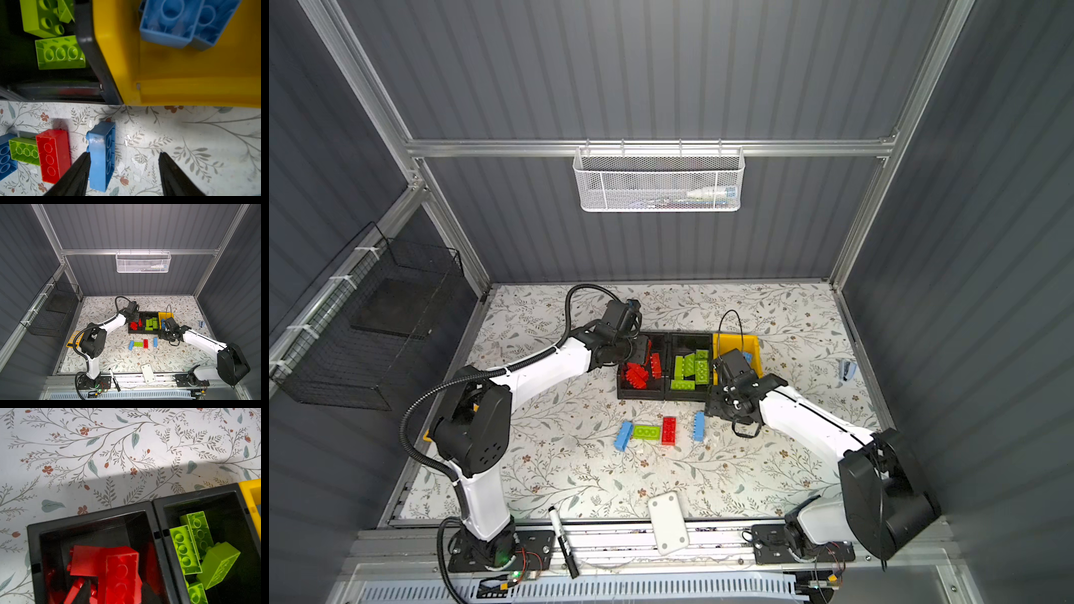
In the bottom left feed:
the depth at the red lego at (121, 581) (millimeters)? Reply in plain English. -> From the viewpoint of this photo, the red lego at (121, 581) is 134 millimeters away.
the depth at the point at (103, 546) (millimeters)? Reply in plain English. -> From the viewpoint of this photo, the point at (103, 546) is 193 millimeters away.
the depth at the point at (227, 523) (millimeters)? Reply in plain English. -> From the viewpoint of this photo, the point at (227, 523) is 198 millimeters away.
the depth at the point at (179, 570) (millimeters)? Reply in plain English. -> From the viewpoint of this photo, the point at (179, 570) is 136 millimeters away.
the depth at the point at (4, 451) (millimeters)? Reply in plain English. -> From the viewpoint of this photo, the point at (4, 451) is 185 millimeters away.
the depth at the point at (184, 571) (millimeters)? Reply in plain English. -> From the viewpoint of this photo, the point at (184, 571) is 187 millimeters away.
